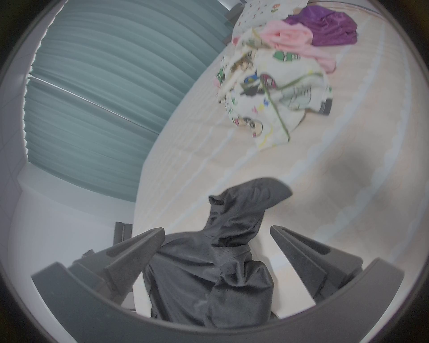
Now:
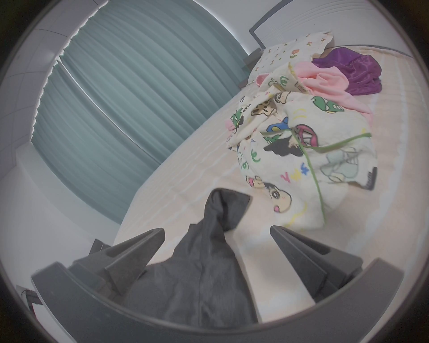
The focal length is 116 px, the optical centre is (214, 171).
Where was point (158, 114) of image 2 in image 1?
[146, 87]
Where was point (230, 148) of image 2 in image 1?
[220, 102]
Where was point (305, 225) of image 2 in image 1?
[274, 142]
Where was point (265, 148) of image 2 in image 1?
[240, 93]
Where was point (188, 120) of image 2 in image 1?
[177, 86]
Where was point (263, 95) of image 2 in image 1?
[239, 54]
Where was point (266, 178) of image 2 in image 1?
[243, 114]
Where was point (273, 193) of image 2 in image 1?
[251, 124]
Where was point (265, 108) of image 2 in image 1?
[242, 64]
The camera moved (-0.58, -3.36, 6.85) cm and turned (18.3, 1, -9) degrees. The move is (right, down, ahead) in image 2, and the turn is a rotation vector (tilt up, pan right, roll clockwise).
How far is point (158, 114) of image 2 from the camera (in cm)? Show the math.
In image 1: (146, 87)
Lens distortion: too large to triangulate
Depth ≈ 114.2 cm
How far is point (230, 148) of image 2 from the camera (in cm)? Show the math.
In image 1: (220, 102)
Lens distortion: too large to triangulate
Depth ≈ 30.8 cm
